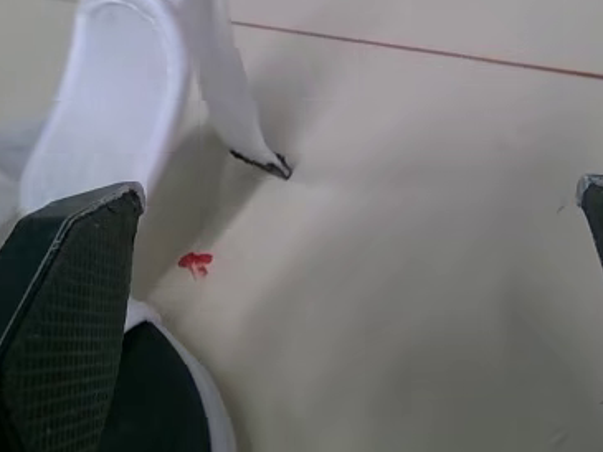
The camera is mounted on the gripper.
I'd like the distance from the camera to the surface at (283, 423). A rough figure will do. Roughly 18 centimetres
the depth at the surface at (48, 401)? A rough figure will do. Roughly 7 centimetres
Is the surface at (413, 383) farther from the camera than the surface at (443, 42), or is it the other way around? The surface at (443, 42)
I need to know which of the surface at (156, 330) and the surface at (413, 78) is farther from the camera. The surface at (413, 78)
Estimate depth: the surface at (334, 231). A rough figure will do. Roughly 22 centimetres
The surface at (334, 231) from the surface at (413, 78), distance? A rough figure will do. Roughly 8 centimetres
